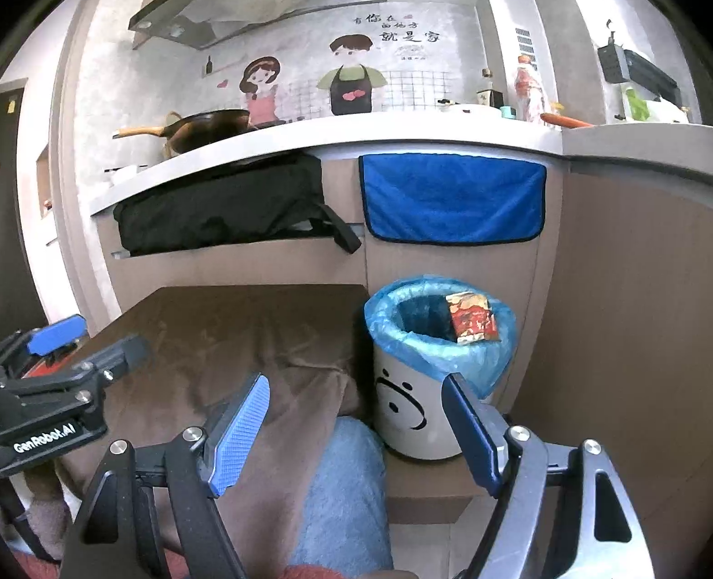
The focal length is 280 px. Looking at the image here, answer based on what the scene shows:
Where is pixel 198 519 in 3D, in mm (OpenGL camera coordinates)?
(-36, -51, -39)

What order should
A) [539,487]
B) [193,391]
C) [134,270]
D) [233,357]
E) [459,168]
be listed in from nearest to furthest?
[539,487] < [193,391] < [233,357] < [459,168] < [134,270]

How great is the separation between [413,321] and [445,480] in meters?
0.32

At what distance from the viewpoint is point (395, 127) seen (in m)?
0.43

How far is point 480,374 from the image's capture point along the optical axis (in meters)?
0.34

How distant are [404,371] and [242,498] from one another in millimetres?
275

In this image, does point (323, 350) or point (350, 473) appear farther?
point (323, 350)

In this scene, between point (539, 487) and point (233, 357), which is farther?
point (233, 357)

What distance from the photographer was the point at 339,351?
15.00 inches

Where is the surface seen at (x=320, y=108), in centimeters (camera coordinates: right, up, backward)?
(-13.7, 71.0, -93.1)

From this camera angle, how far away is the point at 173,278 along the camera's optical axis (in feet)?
2.21

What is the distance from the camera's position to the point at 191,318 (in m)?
0.49

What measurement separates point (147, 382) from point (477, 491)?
22.74 inches

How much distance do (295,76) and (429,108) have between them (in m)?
0.55

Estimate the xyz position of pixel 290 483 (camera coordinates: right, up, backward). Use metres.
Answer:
(-0.057, -0.168, -0.197)

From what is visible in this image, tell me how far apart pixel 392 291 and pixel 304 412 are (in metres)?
0.30

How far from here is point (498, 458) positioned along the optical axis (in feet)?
0.20

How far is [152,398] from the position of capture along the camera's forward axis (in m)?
0.28

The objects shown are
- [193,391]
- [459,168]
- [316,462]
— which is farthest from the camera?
[459,168]

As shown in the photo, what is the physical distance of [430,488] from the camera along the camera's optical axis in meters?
0.40

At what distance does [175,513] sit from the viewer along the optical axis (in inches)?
1.53

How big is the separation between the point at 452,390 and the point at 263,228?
54.8 cm

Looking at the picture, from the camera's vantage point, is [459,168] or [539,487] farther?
[459,168]
